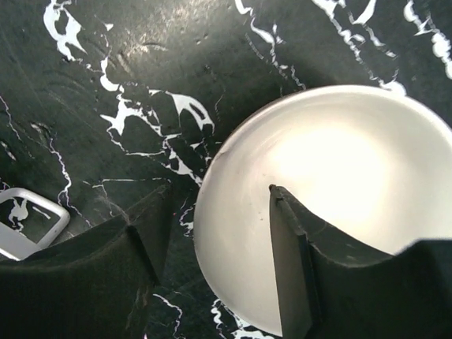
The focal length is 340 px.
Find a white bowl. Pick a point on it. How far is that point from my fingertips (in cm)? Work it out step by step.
Where the fingertips would meet: pixel (219, 193), depth ≈ 14.9 cm
White bowl: pixel (346, 143), depth ≈ 17.1 cm
Forward = object depth - fingertip depth = 17.1 - 14.9 = 2.2 cm
Right of the fingertips ≈ 6.3 cm
Down from the fingertips ≈ -2.2 cm
Total distance = √(forward² + right² + down²) = √(2.2² + 6.3² + (-2.2)²) = 7.0 cm
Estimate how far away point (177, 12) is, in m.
0.172
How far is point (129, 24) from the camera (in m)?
0.172
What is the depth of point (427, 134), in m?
0.141
